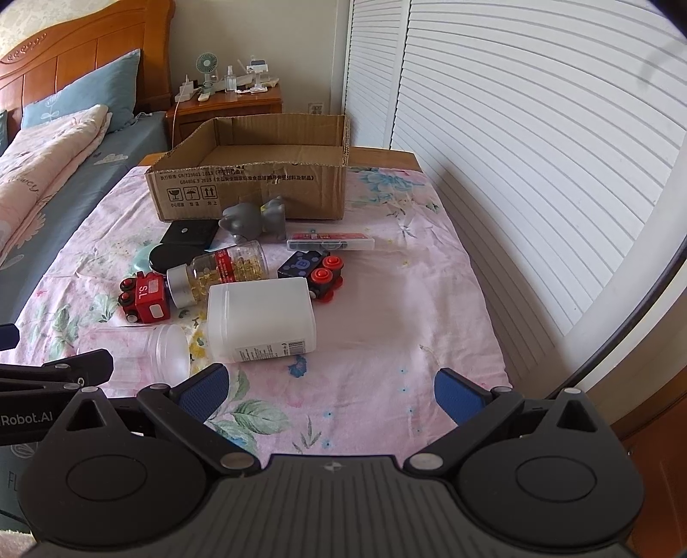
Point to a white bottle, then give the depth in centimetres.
(259, 319), 24 cm
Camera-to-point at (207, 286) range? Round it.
I'd say 27 cm.
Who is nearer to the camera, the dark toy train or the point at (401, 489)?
That's the point at (401, 489).
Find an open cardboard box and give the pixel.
(248, 189)
